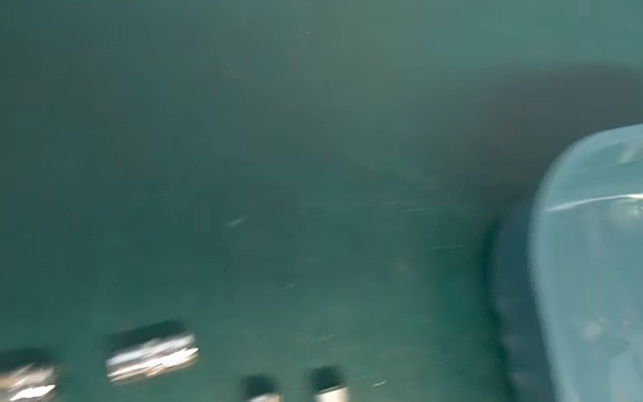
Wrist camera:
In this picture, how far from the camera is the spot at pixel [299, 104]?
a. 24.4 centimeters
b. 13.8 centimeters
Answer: a
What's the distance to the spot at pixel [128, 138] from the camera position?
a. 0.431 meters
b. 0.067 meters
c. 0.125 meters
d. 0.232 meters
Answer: d
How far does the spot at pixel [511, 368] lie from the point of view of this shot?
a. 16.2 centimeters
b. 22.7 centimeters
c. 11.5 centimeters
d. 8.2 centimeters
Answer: b
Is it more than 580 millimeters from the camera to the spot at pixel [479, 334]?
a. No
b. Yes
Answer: a
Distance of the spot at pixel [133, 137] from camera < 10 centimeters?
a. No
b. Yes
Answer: a
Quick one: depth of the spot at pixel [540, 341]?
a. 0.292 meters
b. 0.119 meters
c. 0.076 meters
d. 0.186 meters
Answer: d
